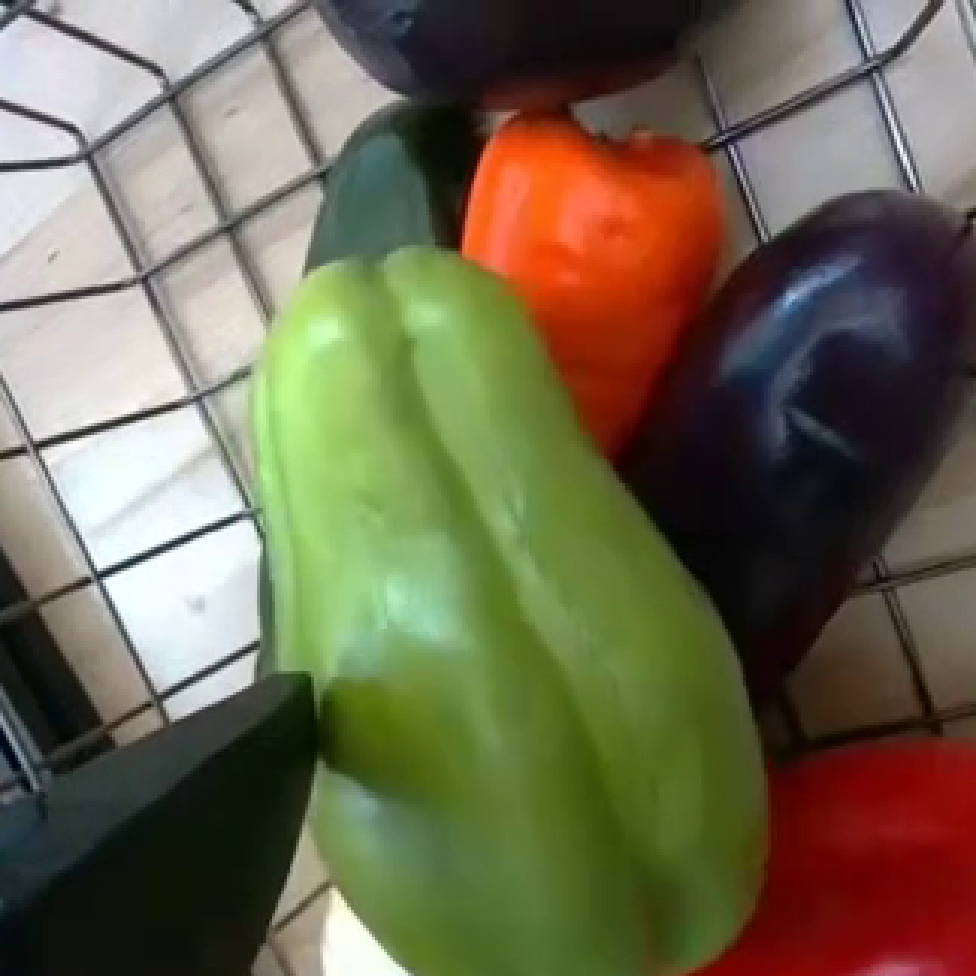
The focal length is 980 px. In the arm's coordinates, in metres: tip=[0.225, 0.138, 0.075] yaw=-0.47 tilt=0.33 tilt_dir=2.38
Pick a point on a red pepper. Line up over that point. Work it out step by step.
Red pepper: pixel (895, 920)
Where the gripper would land: (630, 724)
Gap right in the picture ≈ 0.032 m
Gap up in the picture ≈ -0.044 m
Picture right, in the arm's axes = (cos(yaw), sin(yaw)) = (cos(-0.47), sin(-0.47)) = (0.892, -0.453)
Picture up, in the arm's axes = (-sin(yaw), cos(yaw)) = (0.453, 0.892)
Move = gap right * picture right + gap up * picture up = 0.032 * (0.892, -0.453) + (-0.044) * (0.453, 0.892) = (0.009, -0.054) m
Goal = tip + move = (0.225, 0.138) + (0.009, -0.054) = (0.234, 0.084) m
Distance to move = sqrt(0.009^2 + (-0.054)^2) = 0.055 m
Lined up already (within 0.02 m)? 0.055 >= 0.02, so no
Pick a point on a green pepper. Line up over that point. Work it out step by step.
Green pepper: pixel (506, 648)
Where the gripper would land: (630, 724)
Gap right in the picture ≈ -0.014 m
Gap up in the picture ≈ 0.008 m
Picture right, in the arm's axes = (cos(yaw), sin(yaw)) = (cos(-0.47), sin(-0.47)) = (0.892, -0.453)
Picture up, in the arm's axes = (-sin(yaw), cos(yaw)) = (0.453, 0.892)
Move = gap right * picture right + gap up * picture up = -0.014 * (0.892, -0.453) + 0.008 * (0.453, 0.892) = (-0.009, 0.013) m
Goal = tip + move = (0.225, 0.138) + (-0.009, 0.013) = (0.216, 0.151) m
Distance to move = sqrt((-0.009)^2 + 0.013^2) = 0.016 m
Lined up already (within 0.02 m)? 0.016 < 0.02, so yes
